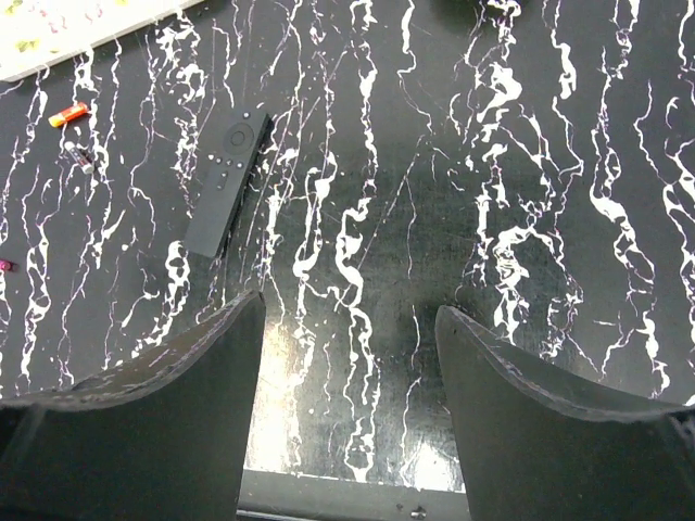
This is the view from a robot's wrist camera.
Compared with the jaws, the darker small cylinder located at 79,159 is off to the left.
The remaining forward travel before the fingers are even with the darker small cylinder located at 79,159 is 29.0 cm.
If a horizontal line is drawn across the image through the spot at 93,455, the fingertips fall above it.
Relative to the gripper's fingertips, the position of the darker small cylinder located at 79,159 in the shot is higher.
